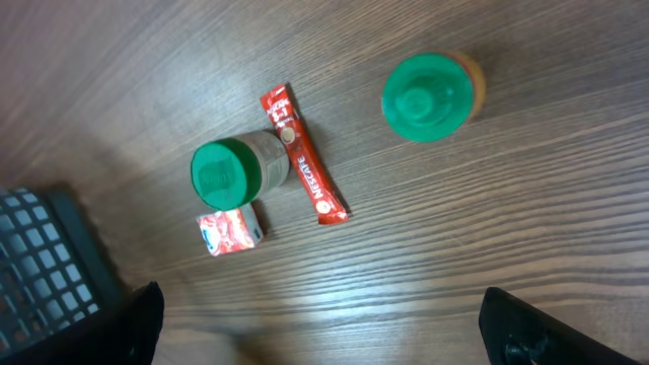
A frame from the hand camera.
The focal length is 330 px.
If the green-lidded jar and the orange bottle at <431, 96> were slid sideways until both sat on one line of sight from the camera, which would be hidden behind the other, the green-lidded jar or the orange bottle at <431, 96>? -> The green-lidded jar
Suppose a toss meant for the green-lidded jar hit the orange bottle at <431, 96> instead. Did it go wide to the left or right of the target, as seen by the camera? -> Right
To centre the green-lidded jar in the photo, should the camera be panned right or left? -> Left
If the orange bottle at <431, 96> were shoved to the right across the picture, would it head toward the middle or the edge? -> The edge
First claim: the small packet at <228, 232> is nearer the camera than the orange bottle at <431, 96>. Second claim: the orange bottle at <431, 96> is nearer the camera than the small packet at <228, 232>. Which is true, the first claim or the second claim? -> The second claim
